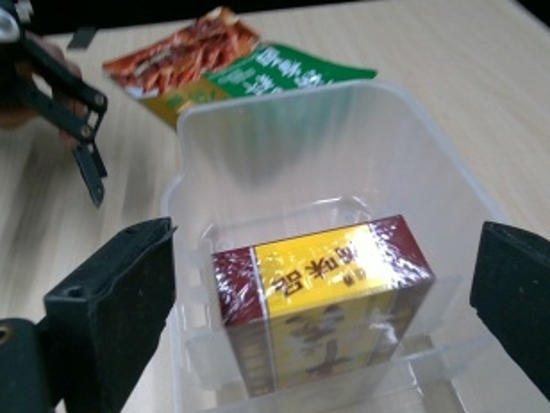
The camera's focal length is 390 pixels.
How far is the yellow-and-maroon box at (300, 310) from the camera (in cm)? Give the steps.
Actual span ≈ 5.7 cm
Opposite edges: (226, 326), (433, 282)
Span in the image = √((433 − 226)² + (326 − 282)²) = 212 px
Depth = focal length × actual span ÷ span in the image = 390 × 5.7 ÷ 212 = 10.5 cm
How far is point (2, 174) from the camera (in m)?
0.309
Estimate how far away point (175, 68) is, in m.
0.375
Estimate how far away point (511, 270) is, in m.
0.084
